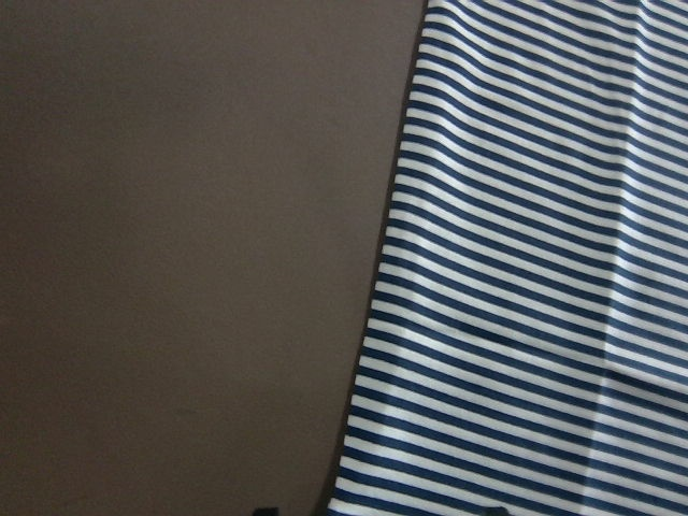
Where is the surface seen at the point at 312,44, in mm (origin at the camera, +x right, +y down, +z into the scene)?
(-11, -77, 178)

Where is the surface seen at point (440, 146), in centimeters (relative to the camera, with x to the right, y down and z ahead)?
(3.4, -4.0, 17.6)

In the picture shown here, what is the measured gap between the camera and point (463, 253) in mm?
174

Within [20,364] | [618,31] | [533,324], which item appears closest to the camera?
[20,364]

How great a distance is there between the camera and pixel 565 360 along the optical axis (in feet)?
0.57

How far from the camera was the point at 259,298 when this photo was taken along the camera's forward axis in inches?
6.41

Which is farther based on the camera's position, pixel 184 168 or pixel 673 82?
pixel 673 82

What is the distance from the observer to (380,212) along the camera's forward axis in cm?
17.3

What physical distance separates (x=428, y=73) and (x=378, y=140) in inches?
1.21

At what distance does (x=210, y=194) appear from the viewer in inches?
6.52

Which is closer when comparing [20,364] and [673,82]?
[20,364]

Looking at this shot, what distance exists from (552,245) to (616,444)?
71 millimetres

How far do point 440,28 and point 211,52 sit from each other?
0.08m

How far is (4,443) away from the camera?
5.80 inches

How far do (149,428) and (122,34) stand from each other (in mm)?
130

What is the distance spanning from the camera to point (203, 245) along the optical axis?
0.16 m

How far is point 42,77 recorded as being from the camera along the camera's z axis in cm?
16.4

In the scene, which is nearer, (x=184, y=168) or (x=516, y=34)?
(x=184, y=168)

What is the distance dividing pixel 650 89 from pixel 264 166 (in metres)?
0.15

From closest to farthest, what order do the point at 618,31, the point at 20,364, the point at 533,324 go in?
the point at 20,364 < the point at 533,324 < the point at 618,31

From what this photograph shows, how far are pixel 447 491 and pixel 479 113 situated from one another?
13.1cm

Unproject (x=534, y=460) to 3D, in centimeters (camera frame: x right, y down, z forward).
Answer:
(6.3, 6.6, 16.6)

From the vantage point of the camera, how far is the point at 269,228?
16.7 centimetres
